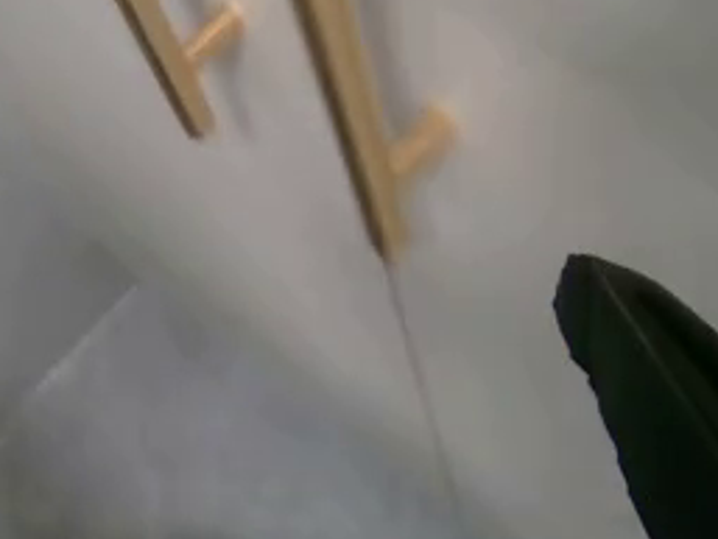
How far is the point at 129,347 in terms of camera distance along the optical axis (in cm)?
93.6

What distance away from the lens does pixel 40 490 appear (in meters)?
0.87

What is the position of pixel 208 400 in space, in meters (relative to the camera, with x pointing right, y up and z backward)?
(-0.148, -0.129, -0.893)

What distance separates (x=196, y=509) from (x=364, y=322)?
443mm

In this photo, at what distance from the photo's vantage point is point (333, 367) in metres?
0.59

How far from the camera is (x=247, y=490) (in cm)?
84.1

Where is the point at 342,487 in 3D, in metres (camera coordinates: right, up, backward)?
(-0.017, -0.195, -0.831)

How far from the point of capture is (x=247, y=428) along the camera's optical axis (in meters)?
0.87

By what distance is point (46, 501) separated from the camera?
868mm

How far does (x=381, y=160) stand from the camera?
240 mm

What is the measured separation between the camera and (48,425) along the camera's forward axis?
907mm

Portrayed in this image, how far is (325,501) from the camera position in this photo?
82.7cm

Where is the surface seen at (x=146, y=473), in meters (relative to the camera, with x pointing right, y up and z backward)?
(-0.204, -0.198, -0.864)
